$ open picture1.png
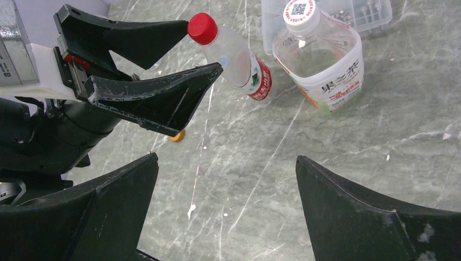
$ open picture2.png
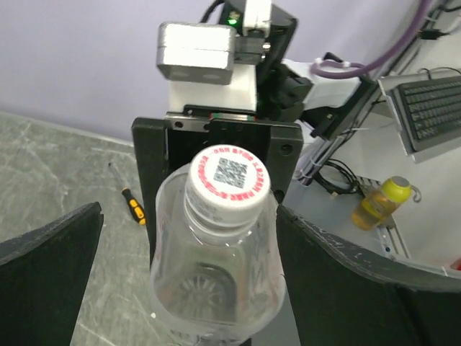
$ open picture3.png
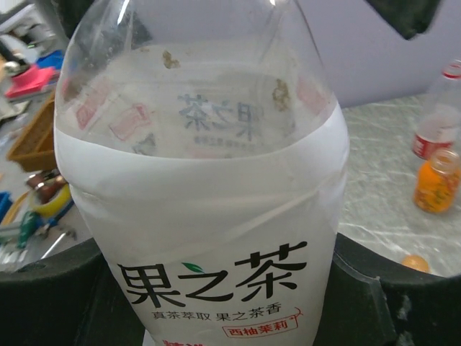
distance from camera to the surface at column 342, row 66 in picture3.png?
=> 0.723 m.
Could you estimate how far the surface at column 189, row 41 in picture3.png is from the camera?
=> 0.073 m.
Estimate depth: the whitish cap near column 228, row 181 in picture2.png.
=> 0.110 m.
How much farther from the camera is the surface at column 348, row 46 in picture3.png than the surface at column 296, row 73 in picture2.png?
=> 0.337 m.
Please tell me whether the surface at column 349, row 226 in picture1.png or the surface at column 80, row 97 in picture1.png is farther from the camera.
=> The surface at column 80, row 97 in picture1.png.
